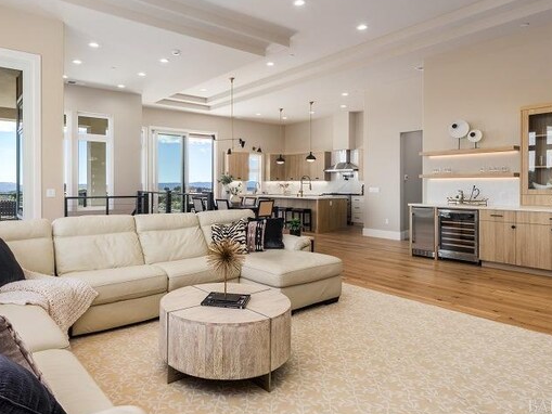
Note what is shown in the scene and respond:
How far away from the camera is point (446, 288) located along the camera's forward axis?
15.5 ft

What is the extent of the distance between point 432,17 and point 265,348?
5263 millimetres

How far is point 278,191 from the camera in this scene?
13569 mm

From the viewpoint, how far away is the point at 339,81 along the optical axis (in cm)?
809

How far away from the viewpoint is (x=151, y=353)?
9.10 ft

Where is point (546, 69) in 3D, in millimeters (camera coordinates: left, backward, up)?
(-3741, -5687, 1909)

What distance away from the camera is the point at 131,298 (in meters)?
3.25

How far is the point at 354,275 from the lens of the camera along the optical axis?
209 inches

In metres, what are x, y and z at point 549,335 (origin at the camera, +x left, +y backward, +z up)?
(-2.19, -3.30, -1.03)

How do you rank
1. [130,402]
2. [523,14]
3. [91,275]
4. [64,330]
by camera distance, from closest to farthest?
[130,402], [64,330], [91,275], [523,14]

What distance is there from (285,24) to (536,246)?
4544 mm

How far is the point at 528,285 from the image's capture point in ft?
16.2

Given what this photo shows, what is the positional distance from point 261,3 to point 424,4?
208cm

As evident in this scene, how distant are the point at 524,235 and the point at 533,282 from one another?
68 cm

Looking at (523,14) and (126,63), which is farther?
(126,63)

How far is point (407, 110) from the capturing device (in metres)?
8.26

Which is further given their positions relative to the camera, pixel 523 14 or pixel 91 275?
pixel 523 14

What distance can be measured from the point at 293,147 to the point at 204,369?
11.8 meters

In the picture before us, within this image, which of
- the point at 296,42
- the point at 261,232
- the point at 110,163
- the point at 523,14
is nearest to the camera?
the point at 261,232

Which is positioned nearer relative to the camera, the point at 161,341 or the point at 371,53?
the point at 161,341

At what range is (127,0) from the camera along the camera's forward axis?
4572 mm

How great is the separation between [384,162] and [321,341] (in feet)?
21.0

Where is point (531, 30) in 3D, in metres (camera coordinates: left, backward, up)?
(-3.58, -5.73, 2.48)
